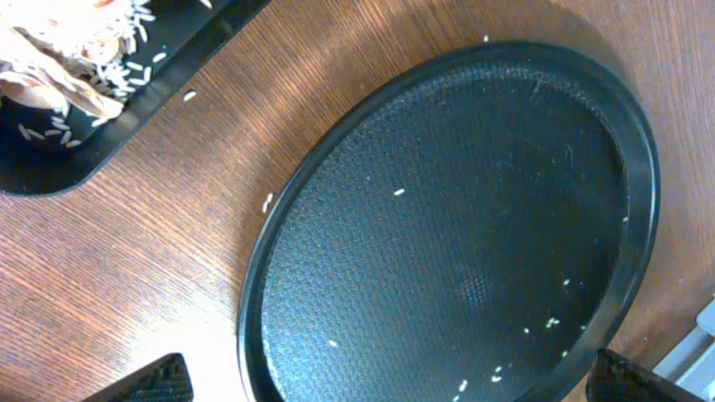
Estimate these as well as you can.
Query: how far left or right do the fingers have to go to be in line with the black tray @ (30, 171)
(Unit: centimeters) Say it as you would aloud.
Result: fifteen centimetres left
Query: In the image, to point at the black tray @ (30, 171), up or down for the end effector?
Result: up
